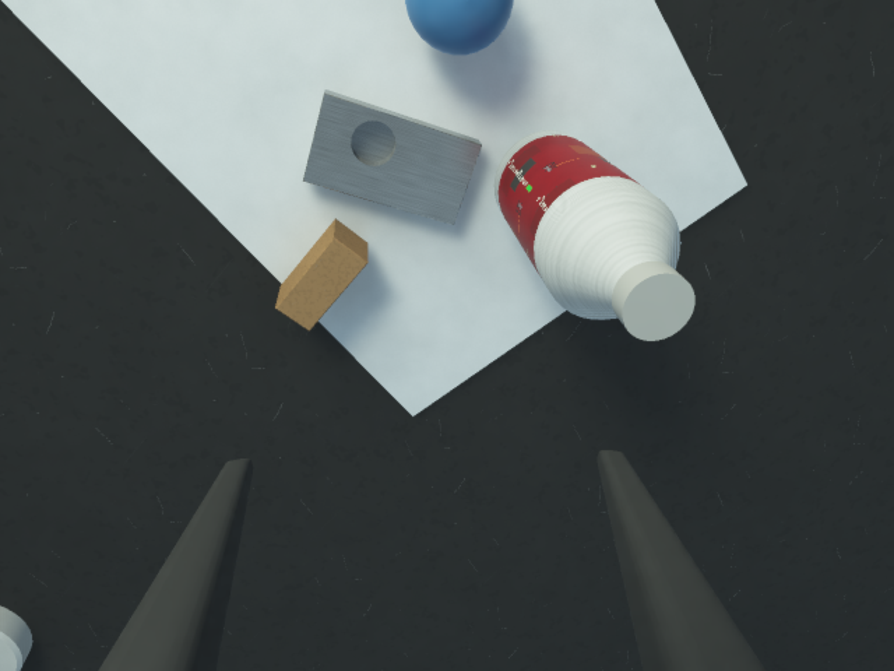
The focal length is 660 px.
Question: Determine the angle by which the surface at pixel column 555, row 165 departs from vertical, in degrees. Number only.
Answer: 0

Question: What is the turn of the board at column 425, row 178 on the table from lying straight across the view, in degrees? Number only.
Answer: 19

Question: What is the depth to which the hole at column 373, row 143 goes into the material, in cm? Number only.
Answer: 1.1

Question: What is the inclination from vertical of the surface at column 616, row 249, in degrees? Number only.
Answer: 29

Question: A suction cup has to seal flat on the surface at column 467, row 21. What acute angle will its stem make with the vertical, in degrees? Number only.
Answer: 23

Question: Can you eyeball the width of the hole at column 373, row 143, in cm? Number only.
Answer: 2.6

